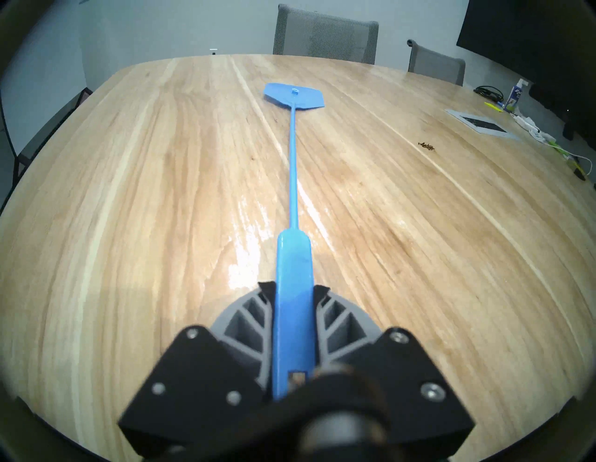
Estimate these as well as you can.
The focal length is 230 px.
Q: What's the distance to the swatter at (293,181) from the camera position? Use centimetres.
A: 20.1 centimetres.
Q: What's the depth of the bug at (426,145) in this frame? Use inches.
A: 12.5 inches.
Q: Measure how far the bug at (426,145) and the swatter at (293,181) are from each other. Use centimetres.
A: 24.0 centimetres.
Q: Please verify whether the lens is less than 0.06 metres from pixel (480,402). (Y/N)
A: N.
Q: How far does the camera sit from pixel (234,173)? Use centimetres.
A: 21.0 centimetres.
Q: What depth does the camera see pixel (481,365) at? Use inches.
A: 4.5 inches.
